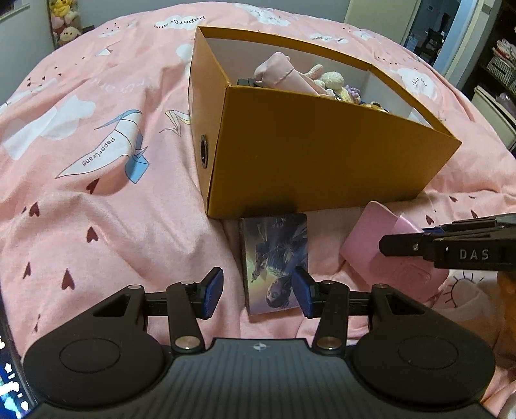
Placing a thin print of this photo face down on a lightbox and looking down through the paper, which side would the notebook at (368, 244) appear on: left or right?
left
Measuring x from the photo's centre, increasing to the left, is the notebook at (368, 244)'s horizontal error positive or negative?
negative
